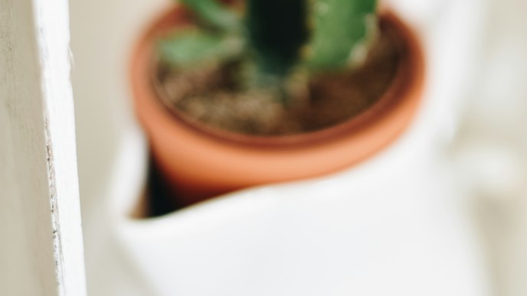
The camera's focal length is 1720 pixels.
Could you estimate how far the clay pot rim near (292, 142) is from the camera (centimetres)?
52.7 centimetres

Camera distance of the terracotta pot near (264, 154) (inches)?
20.5 inches

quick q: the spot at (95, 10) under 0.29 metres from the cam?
nope

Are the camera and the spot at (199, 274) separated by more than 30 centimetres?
yep

